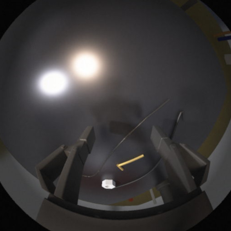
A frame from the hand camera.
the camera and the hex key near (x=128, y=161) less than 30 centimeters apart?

Yes

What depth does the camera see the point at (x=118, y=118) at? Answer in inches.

Approximately 6.0 inches.

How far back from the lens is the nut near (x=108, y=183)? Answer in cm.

Approximately 21.7 centimeters.

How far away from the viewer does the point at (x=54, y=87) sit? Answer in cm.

About 12.6 centimeters.

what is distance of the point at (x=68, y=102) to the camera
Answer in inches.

Maybe 5.4 inches.

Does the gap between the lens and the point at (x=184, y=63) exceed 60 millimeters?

Yes

